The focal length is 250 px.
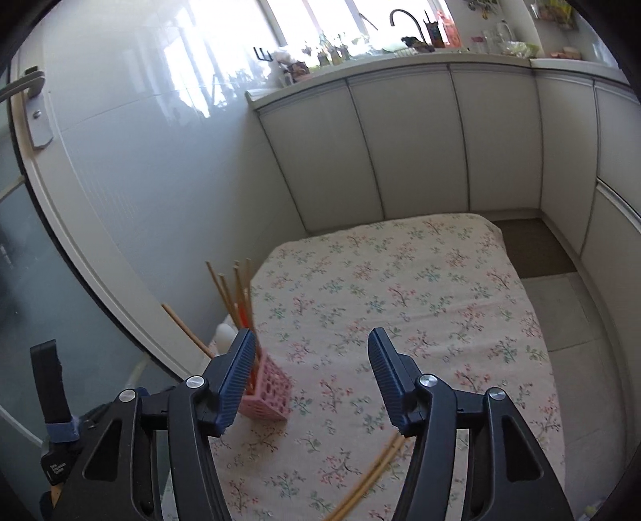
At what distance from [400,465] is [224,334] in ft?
0.925

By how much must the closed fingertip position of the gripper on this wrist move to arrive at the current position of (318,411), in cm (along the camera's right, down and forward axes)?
(0.7, 16.7, 18.6)

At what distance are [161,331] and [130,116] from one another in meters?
0.514

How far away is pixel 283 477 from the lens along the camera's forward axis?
0.245m

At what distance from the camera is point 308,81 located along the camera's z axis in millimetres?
738

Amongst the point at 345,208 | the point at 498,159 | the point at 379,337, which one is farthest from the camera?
the point at 345,208

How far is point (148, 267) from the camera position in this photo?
1.543 ft

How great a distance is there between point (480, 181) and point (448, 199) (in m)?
0.171

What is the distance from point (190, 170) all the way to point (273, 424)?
0.648m

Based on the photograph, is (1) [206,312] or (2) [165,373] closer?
(2) [165,373]

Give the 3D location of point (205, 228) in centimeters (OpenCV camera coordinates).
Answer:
(-30.5, -12.0, 64.4)

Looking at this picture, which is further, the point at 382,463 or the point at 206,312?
the point at 206,312

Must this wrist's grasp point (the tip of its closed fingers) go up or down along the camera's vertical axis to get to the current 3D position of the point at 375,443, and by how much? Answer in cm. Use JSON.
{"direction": "down", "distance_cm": 18.6}

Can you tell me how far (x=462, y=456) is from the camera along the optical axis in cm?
19.2

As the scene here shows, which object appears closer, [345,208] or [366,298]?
[366,298]

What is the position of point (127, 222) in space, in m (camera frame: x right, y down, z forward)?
(-0.406, -0.107, 0.417)

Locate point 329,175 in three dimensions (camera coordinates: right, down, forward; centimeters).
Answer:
(6.9, -41.2, 100.8)

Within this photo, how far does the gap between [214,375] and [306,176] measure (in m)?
1.063

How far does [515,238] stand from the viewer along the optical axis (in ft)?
2.664

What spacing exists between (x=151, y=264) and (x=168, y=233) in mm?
93

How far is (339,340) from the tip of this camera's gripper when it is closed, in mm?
294

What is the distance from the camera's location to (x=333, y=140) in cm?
89.7

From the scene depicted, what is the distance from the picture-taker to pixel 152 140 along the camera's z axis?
1.510 ft

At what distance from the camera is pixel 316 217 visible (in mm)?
1172

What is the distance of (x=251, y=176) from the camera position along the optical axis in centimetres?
85.3

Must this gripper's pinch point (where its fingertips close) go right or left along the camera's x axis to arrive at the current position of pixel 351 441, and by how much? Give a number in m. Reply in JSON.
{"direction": "right", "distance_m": 0.050}

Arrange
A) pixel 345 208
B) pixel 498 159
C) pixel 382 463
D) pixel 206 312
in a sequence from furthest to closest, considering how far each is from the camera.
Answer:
pixel 345 208 > pixel 498 159 > pixel 206 312 > pixel 382 463
